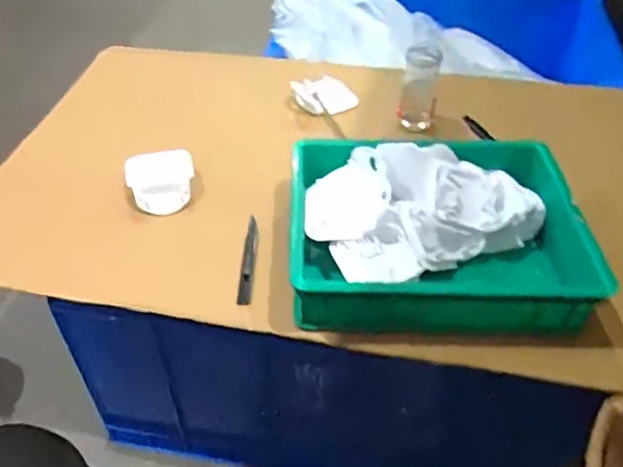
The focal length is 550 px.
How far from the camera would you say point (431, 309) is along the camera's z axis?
0.598m

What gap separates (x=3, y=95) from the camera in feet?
7.061

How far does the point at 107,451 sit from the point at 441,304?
25.14 inches

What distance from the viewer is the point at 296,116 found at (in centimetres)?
89.4

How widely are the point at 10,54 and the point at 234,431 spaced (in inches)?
77.73

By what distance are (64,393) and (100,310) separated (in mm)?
409

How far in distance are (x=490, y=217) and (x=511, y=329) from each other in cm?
13.6

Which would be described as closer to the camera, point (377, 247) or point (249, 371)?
point (377, 247)

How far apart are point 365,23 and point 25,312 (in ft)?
2.951

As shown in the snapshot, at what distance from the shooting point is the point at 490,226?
2.162ft

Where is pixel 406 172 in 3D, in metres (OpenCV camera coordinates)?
(0.122, -0.078, 0.718)

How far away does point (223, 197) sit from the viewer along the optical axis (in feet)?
2.577

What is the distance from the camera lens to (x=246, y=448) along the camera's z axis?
2.913ft

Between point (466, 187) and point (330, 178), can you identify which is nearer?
point (466, 187)

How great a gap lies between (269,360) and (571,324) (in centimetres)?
34.7

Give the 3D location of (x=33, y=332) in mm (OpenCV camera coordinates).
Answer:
(-538, 192, 1059)

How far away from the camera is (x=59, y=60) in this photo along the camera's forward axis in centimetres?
227.3

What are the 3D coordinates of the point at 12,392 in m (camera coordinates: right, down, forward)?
(-0.543, 0.288, 0.990)

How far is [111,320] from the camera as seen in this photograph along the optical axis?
0.666 meters

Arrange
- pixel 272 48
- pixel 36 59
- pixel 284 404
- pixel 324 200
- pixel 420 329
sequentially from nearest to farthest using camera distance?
pixel 420 329
pixel 324 200
pixel 284 404
pixel 272 48
pixel 36 59

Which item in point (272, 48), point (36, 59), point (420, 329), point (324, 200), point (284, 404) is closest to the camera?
point (420, 329)

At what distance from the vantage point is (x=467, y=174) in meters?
0.676

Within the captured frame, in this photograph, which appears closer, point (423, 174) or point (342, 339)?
point (342, 339)
